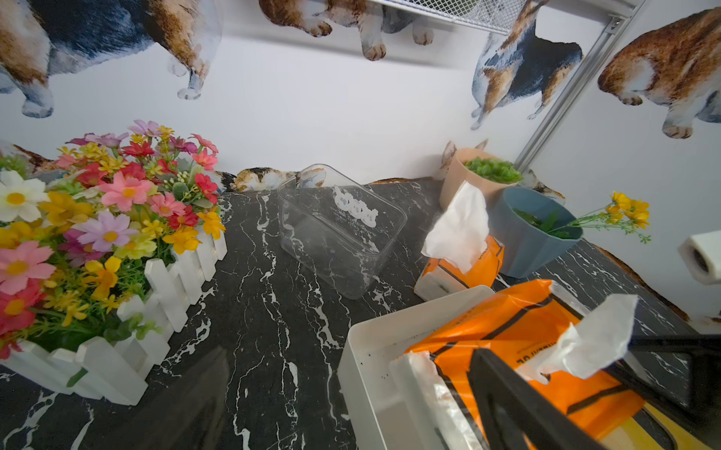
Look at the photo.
The tissue box near (x=441, y=280) sits on which side of the fingers, left or right? Tell me briefly.

That's right.

whats the distance to the flower planter near (x=534, y=247) from the gripper fingers
Round it. Tell me briefly.

44 cm in a straight line.

How far in the gripper's pointing direction does the tissue box near (x=441, y=280) lie beyond the fingertips? Round it. Tell me briefly.

Close to 24 cm.

